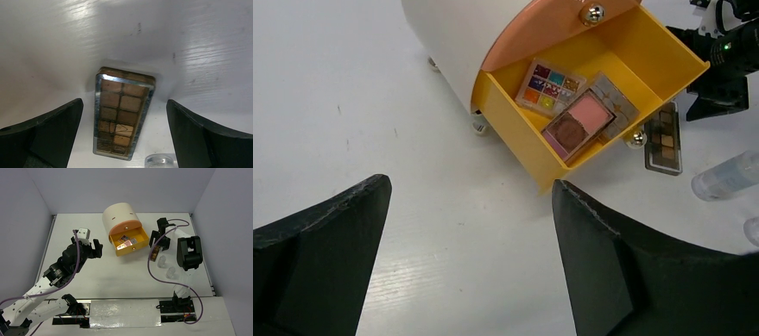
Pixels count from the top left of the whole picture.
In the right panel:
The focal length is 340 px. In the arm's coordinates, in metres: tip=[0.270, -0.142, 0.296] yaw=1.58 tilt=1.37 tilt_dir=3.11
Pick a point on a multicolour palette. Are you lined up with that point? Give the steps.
Multicolour palette: pixel (550, 86)
Going straight down, the gripper lands at: (439, 270)
Error right in the picture ≈ 0.112 m
Error up in the picture ≈ 0.194 m
Picture right, in the arm's axes = (cos(yaw), sin(yaw)) = (cos(1.58), sin(1.58)) = (-0.009, 1.000)
Picture up, in the arm's axes = (-sin(yaw), cos(yaw)) = (-1.000, -0.009)
Move = error right × picture right + error up × picture up = 0.112 × (-0.009, 1.000) + 0.194 × (-1.000, -0.009) = (-0.195, 0.110) m
Target = tip + move = (0.270, -0.142) + (-0.195, 0.110) = (0.075, -0.032) m
Length of the move = √((-0.195)² + 0.110²) = 0.224 m
Lined up (within 0.02 m)? 0.224 ≥ 0.02, so no
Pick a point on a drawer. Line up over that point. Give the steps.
Drawer: pixel (504, 114)
Going straight down, the gripper lands at: (439, 270)
Error right in the picture ≈ 0.048 m
Error up in the picture ≈ 0.126 m
Picture right, in the arm's axes = (cos(yaw), sin(yaw)) = (cos(1.58), sin(1.58)) = (-0.009, 1.000)
Picture up, in the arm's axes = (-sin(yaw), cos(yaw)) = (-1.000, -0.009)
Move = error right × picture right + error up × picture up = 0.048 × (-0.009, 1.000) + 0.126 × (-1.000, -0.009) = (-0.126, 0.047) m
Target = tip + move = (0.270, -0.142) + (-0.126, 0.047) = (0.144, -0.095) m
Length of the move = √((-0.126)² + 0.047²) = 0.134 m
Already lined up (within 0.02 m)? 0.134 ≥ 0.02, so no
